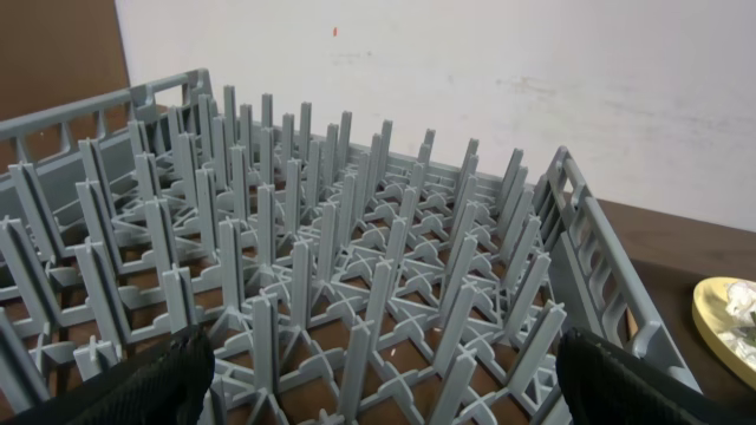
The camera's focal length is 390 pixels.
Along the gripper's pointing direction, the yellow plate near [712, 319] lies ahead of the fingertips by 21 centimetres.
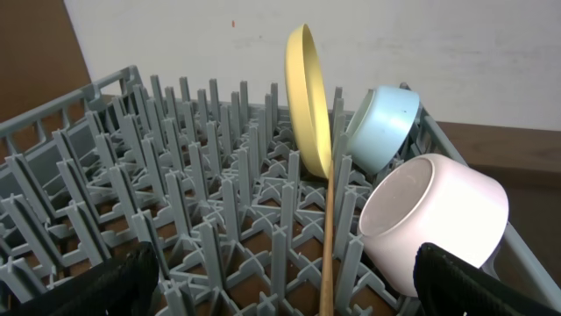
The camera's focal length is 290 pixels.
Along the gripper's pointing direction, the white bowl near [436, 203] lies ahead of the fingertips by 9 centimetres.
